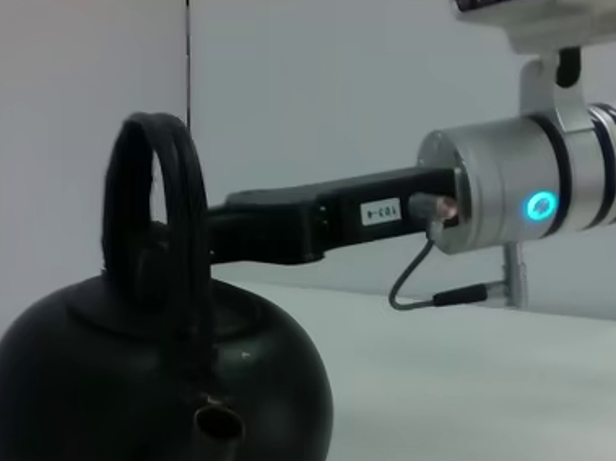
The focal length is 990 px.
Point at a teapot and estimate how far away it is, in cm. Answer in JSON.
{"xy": [156, 403], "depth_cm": 30.9}
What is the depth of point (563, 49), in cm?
40.2
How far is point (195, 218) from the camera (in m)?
0.306
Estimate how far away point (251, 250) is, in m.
0.403
